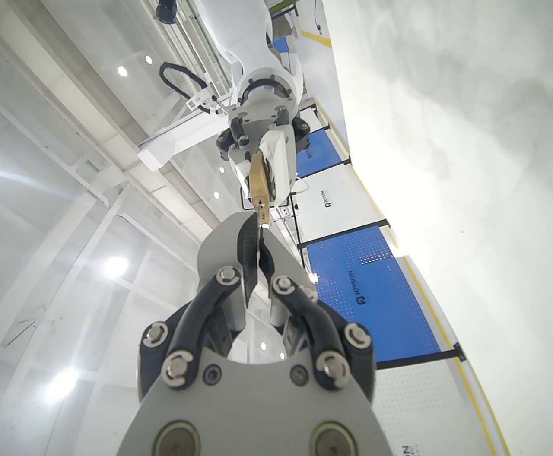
depth of the surface at (329, 183)
Answer:
Around 3178 mm.
Compare the depth of the lock at pixel (257, 182) and the surface at (449, 296); which is closer to the camera?
Answer:
The lock at pixel (257, 182).
How far do you reckon the lock at pixel (257, 182) is from the surface at (449, 296)?
Answer:
Around 389 mm.
Between the surface at (476, 158) and the surface at (400, 49), which is further from where the shot was taken?
Answer:
The surface at (400, 49).
I want to know how far the surface at (347, 203) is from the camera.
Answer:
Around 2821 mm.
I'd like the distance from the camera to the surface at (102, 414).
Answer:
Around 2062 mm.
Where along the depth axis is the surface at (360, 302), counting from the camera?
Answer:
Around 2013 mm.
Measure the surface at (400, 49) to the surface at (102, 414), straight line.
Answer:
Around 3498 mm.
